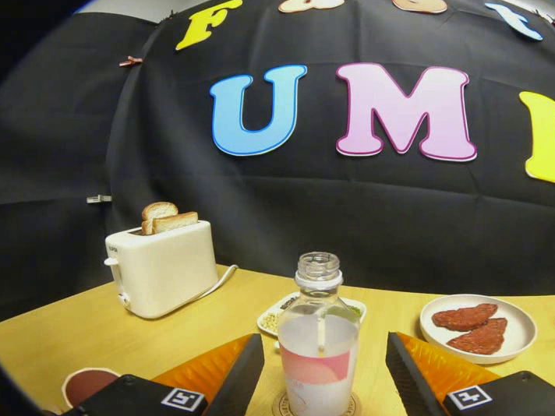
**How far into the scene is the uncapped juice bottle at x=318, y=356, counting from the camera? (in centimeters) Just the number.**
12.8

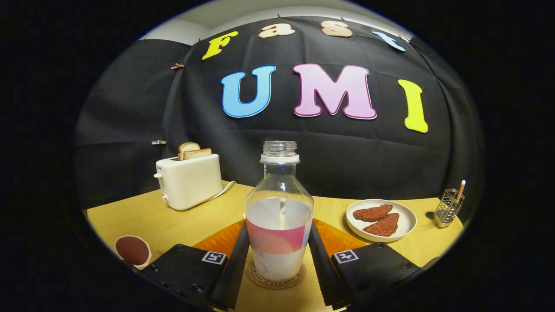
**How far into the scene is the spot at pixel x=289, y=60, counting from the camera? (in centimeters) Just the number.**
48.9

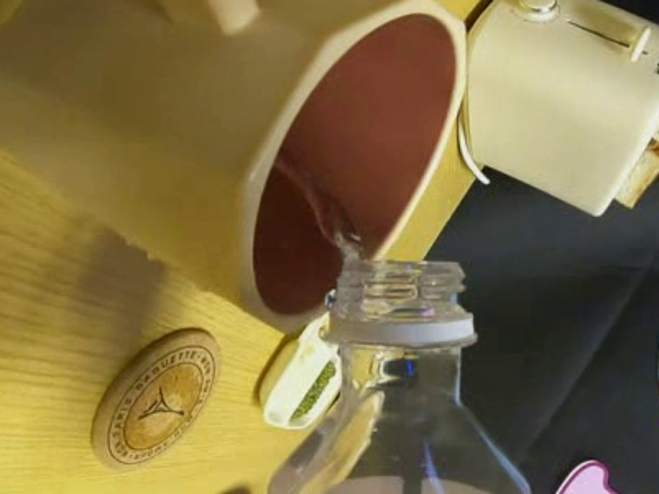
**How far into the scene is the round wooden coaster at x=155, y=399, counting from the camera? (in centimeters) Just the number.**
25.8

